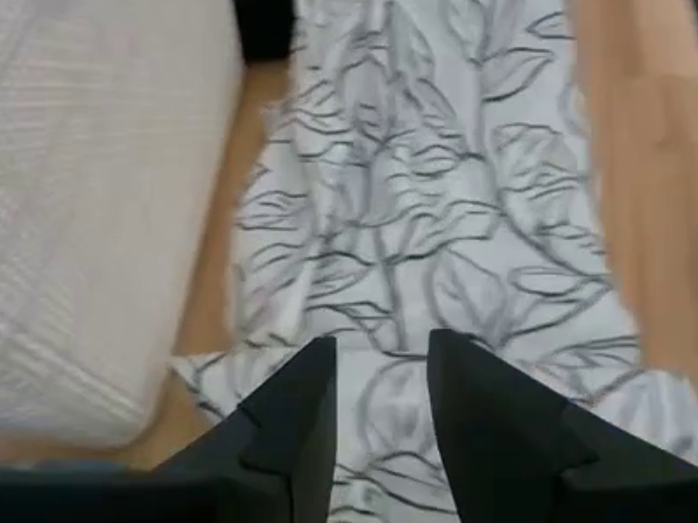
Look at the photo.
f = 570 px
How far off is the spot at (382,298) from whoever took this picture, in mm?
About 242 millimeters
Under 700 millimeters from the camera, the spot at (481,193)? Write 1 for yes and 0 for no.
1
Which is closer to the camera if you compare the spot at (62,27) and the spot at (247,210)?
The spot at (62,27)
